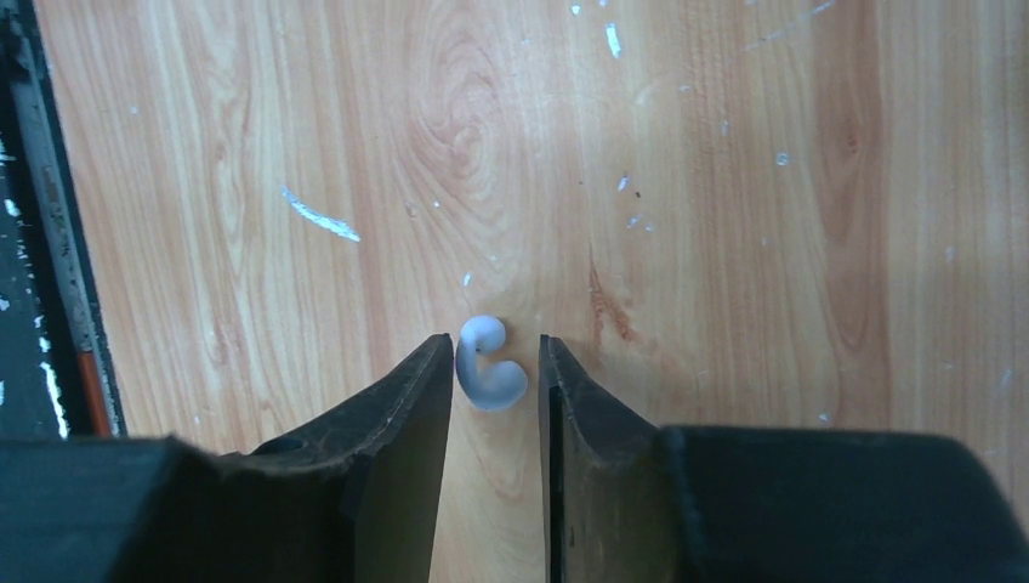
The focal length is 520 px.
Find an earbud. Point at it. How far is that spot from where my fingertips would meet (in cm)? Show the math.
Where the fingertips would meet: at (488, 351), depth ≈ 14.9 cm
Earbud: at (494, 385), depth ≈ 16.0 cm
Ahead = object depth - fingertip depth = 16.0 - 14.9 = 1.1 cm
Right of the fingertips ≈ 0.1 cm
Down from the fingertips ≈ 1.2 cm
Straight-line distance = √(ahead² + right² + down²) = √(1.1² + 0.1² + 1.2²) = 1.6 cm
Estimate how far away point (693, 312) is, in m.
0.144
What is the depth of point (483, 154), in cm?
15.4
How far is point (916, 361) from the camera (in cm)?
13.0
